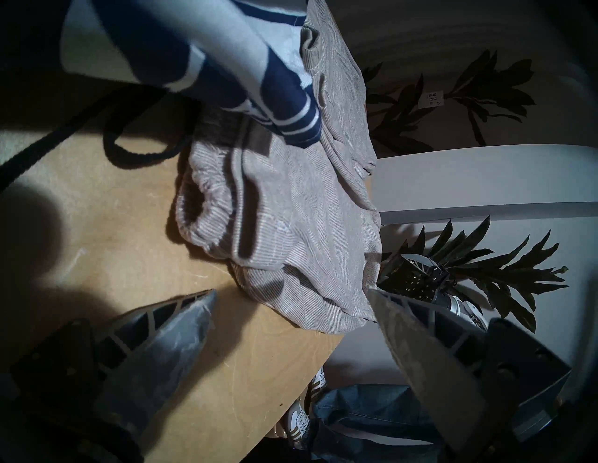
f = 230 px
1. How far back is pixel (352,306) relative to pixel (113,314), as seen by the camera? Give it in centimeters.
approx. 24.5 cm
2. Please verify whether the lens is less than 10 cm from pixel (90,276). Write 1 for yes and 0 for no.
1
3. Where along the depth axis is pixel (465,122), counting from the camera? Give it in centimeters.
approx. 99.7 cm
4. what is distance between pixel (465,122) and pixel (377,302)
Give it in centimeters.
approx. 134.3 cm
